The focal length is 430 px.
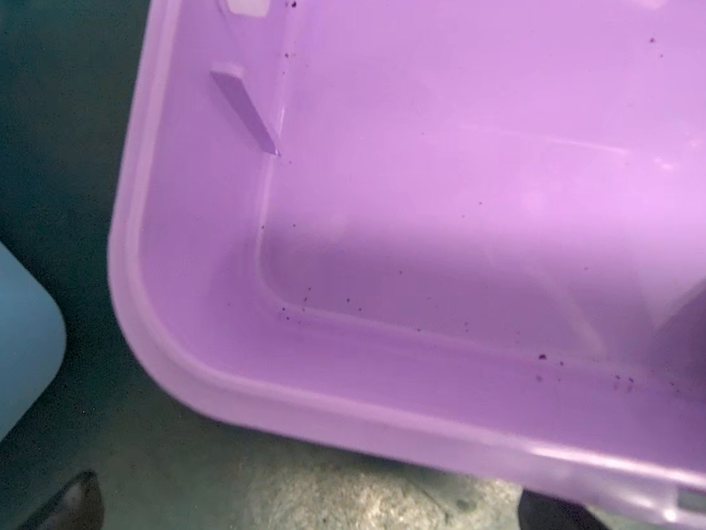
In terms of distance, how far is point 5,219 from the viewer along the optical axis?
136 millimetres

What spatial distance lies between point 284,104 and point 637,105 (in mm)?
105

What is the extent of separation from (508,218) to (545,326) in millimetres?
32

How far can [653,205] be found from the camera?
0.445 feet

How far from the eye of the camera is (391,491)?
136mm

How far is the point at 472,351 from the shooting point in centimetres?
13.2

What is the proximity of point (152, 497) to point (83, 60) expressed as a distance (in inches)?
5.45

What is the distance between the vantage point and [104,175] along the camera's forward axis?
13.7 centimetres

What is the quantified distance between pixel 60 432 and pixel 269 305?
8.3 centimetres

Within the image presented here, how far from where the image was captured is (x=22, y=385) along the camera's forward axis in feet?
0.379

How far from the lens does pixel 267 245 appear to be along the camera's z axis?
0.133 metres

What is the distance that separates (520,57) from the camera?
13.5 cm

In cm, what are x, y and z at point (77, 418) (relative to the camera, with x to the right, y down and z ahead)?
(-9.2, 4.8, 13.5)

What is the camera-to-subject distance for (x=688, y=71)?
0.447ft

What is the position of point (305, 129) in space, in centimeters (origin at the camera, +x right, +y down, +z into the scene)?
(-1.6, -4.0, 13.3)

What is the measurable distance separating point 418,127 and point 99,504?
0.411 feet

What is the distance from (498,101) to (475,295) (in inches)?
2.18

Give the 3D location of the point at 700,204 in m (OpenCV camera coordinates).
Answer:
(0.100, -0.016, 0.136)
